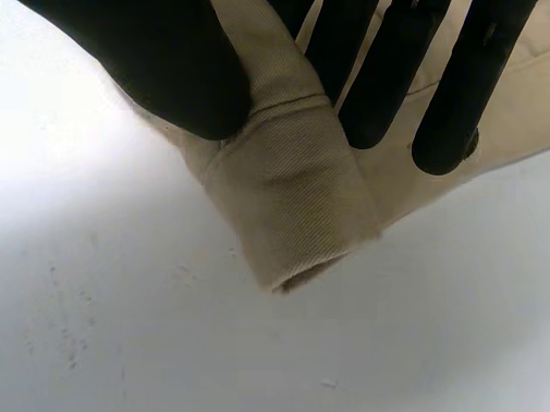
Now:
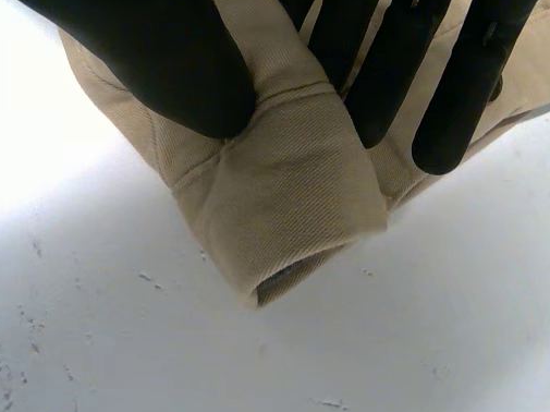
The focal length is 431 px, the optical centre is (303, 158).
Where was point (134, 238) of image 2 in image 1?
[173, 234]
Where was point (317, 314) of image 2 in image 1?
[327, 307]
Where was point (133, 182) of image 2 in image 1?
[173, 186]
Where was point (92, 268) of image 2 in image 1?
[138, 258]
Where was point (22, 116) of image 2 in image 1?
[81, 125]
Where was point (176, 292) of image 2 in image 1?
[208, 282]
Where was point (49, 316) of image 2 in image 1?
[103, 296]
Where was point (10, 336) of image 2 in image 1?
[72, 310]
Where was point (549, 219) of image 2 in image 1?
[545, 232]
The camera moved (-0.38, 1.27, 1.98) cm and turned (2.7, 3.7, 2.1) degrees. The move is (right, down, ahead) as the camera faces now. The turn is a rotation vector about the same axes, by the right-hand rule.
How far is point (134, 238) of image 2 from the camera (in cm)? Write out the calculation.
Same point in image 1: (173, 234)
Lens distortion: small
Corrected for the turn = (173, 234) rotated by (-2.7, -3.7, -2.1) degrees = (144, 262)
Disparity in y = 262 − 238 = 24 px
Pixels from centre = 262 − 158 = 104 px
Depth = (focal length × move down − pixels from centre × move ahead) / disparity = (431 × 1.27 − 104 × 1.98) / 24 = (547.37 − 205.92) / 24 = 341.45 / 24 = 14.2 cm
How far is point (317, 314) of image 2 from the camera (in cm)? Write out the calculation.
Same point in image 1: (327, 307)
Lens distortion: small
Corrected for the turn = (327, 307) rotated by (-2.7, -3.7, -2.1) degrees = (305, 329)
Disparity in y = 329 − 314 = 15 px
Pixels from centre = 329 − 158 = 171 px
Depth = (focal length × move down − pixels from centre × move ahead) / disparity = (431 × 1.27 − 171 × 1.98) / 15 = (547.37 − 338.58) / 15 = 208.79 / 15 = 13.9 cm
